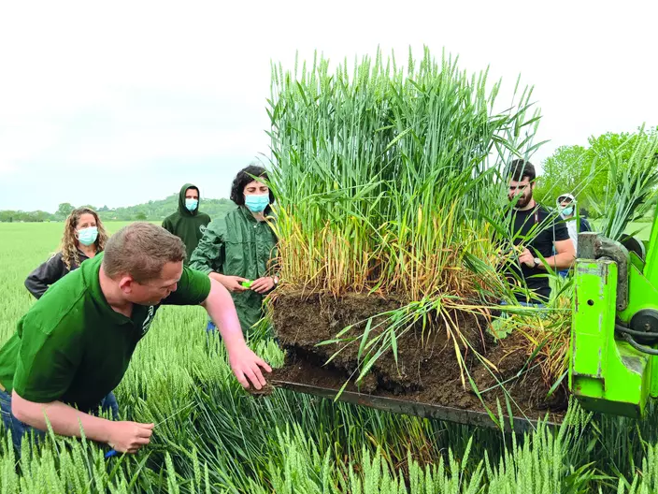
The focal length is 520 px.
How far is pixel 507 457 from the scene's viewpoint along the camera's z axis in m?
1.43

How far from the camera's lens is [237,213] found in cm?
293

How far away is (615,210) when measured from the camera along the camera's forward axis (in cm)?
166

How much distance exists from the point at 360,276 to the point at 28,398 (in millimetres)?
1190

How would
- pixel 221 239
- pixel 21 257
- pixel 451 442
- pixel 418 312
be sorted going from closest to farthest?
pixel 418 312 < pixel 451 442 < pixel 221 239 < pixel 21 257

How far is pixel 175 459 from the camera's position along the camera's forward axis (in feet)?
6.61

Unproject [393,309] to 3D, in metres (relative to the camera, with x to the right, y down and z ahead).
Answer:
(0.24, 0.23, 1.90)

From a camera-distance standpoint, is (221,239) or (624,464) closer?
(624,464)

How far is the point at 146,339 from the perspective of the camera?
3.72 metres

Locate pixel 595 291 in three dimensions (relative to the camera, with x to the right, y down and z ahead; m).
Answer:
(0.71, 0.12, 1.37)

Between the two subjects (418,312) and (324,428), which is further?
(324,428)

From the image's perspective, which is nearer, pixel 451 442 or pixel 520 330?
pixel 520 330

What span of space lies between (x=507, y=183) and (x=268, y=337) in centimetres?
132

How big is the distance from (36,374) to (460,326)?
4.60 ft

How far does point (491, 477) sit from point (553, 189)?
4.28ft

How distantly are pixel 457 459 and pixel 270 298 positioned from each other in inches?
38.7

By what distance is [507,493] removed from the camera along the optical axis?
1.25 metres

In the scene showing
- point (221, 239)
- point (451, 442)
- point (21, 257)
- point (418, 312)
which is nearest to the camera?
point (418, 312)

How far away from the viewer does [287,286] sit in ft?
7.04

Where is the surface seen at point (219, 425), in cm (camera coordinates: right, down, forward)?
(-49, 80, 230)

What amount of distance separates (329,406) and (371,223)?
0.89 meters

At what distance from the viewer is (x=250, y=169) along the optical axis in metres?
2.88

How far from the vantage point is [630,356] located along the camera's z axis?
1.48 metres
